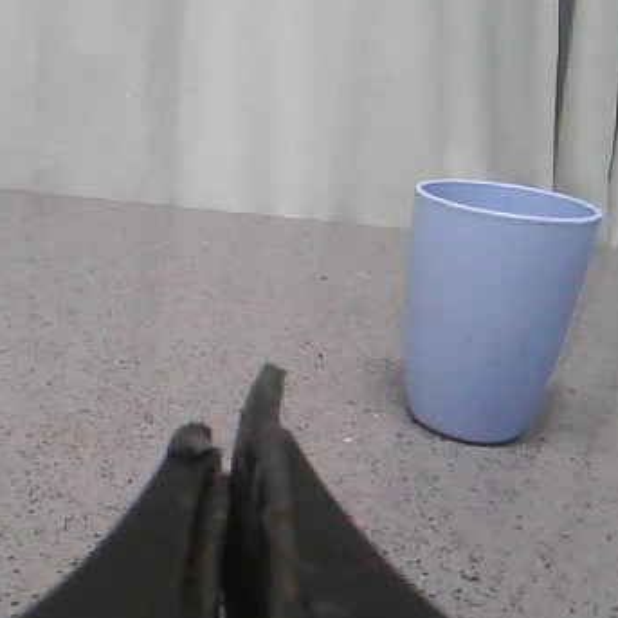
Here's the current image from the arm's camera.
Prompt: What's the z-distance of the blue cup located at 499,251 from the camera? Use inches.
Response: The blue cup located at 499,251 appears at a camera distance of 14.0in.

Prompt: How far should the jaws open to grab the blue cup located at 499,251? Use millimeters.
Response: The blue cup located at 499,251 is approximately 67mm in width.

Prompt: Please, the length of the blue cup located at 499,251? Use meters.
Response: The longest side of the blue cup located at 499,251 is approximately 0.122m.

